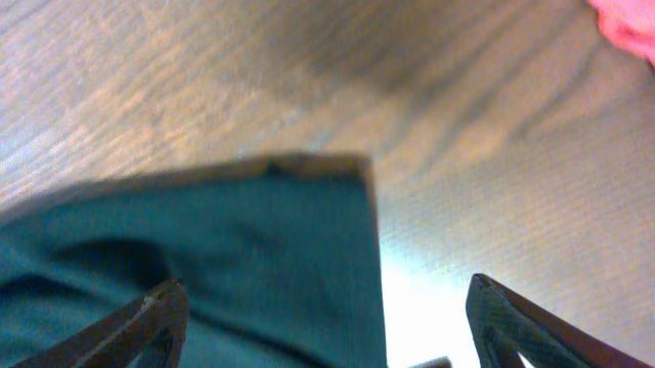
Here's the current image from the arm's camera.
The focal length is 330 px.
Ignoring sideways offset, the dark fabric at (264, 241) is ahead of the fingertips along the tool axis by 0.091 meters.
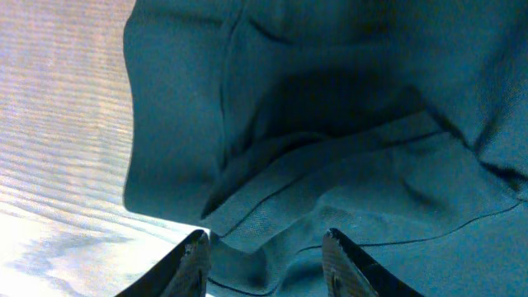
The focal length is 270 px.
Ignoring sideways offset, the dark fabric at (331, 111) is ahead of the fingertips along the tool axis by 0.085 meters.
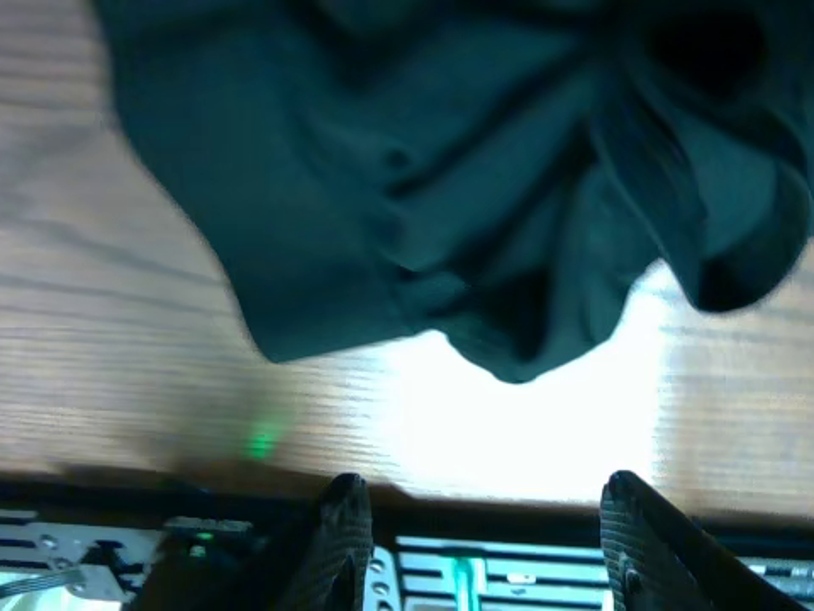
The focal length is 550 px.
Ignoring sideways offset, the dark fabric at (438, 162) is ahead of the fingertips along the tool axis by 0.124 meters.
